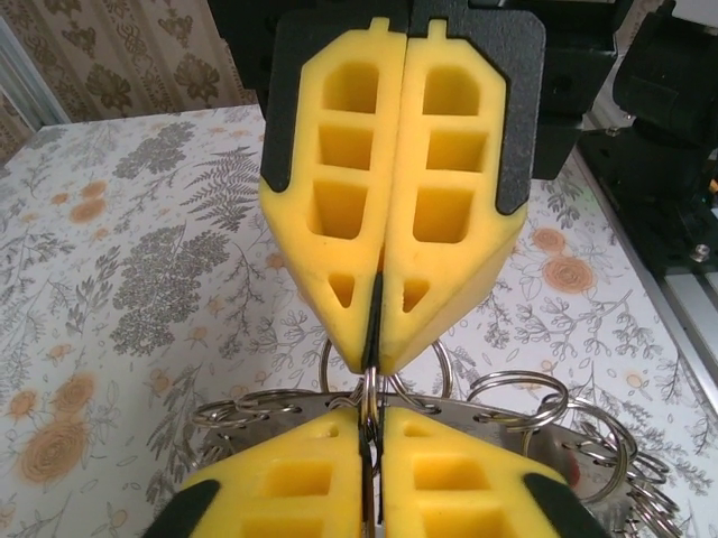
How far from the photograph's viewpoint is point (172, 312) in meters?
0.37

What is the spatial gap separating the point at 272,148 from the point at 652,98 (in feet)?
1.12

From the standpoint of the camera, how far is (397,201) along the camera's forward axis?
80mm

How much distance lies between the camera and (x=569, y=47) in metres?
0.11

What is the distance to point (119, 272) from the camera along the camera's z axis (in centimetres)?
41.1

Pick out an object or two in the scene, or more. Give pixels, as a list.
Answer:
- keyring [445,382]

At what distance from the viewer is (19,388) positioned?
336 millimetres

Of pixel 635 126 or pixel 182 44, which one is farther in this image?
pixel 182 44

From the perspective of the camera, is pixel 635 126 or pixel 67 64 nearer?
pixel 635 126

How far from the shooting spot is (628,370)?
291 millimetres

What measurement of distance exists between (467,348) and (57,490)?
0.29 metres

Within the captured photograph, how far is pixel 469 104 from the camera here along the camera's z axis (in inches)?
3.35

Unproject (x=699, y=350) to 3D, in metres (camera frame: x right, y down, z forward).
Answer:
(0.231, 0.055, 0.296)

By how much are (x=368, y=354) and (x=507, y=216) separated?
3.5cm

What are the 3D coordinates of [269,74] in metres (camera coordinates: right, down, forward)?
(-0.026, -0.055, 0.121)

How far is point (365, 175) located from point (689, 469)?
0.28 meters

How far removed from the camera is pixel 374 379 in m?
0.08

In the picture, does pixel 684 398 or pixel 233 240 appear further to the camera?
pixel 233 240
